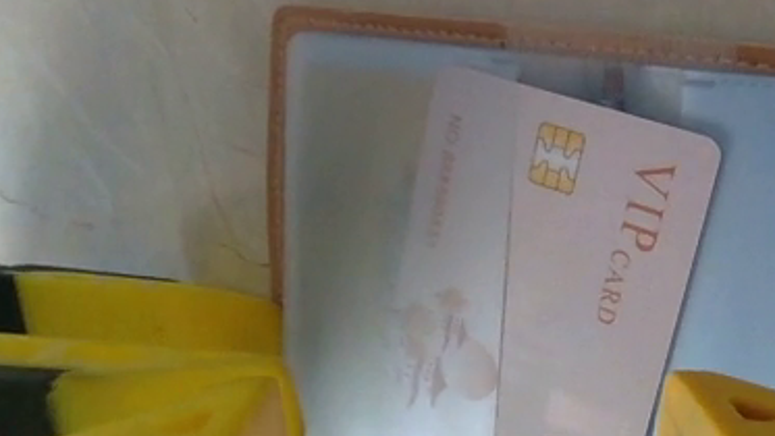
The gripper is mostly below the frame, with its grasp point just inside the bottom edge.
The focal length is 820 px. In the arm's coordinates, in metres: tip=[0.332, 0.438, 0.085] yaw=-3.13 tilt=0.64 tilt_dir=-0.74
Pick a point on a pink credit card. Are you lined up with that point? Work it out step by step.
Pink credit card: pixel (570, 300)
Spot straight below the gripper: (619, 303)
Offset right in the image ≈ -0.009 m
Offset up in the image ≈ 0.000 m
Image right, in the arm's axes = (cos(yaw), sin(yaw)) = (cos(-3.13), sin(-3.13)) = (-1.000, -0.012)
Image up, in the arm's axes = (-sin(yaw), cos(yaw)) = (0.012, -1.000)
Move = offset right · image right + offset up · image up = -0.009 · (-1.000, -0.012) + 0.000 · (0.012, -1.000) = (0.009, 0.000) m
Target = tip + move = (0.332, 0.438) + (0.009, 0.000) = (0.341, 0.438) m
Distance to move = √(0.009² + 0.000²) = 0.009 m
Lined up (within 0.02 m)? 0.009 < 0.02, so yes
